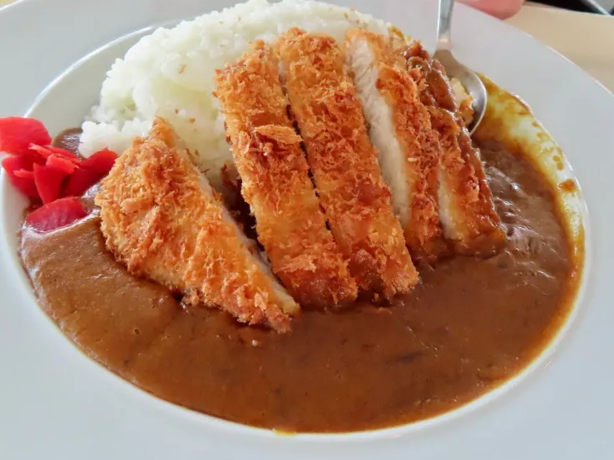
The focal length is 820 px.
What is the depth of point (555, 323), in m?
0.283
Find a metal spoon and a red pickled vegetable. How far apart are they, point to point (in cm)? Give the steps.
Metal spoon: at (445, 17), depth: about 37.7 cm
Red pickled vegetable: at (56, 215), depth: about 28.8 cm
Gap in the image plane: about 17.1 cm
Depth gap = 37.7 - 28.8 = 8.9 cm
Straight-line distance = sqrt(gap in the image plane^2 + depth gap^2) = sqrt(17.1^2 + 8.9^2) = 19.3 cm
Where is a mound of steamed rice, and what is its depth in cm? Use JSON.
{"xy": [192, 72], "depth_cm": 35.1}
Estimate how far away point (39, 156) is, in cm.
30.0
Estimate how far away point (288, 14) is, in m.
0.368
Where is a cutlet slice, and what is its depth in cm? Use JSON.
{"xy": [344, 163], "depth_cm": 29.2}
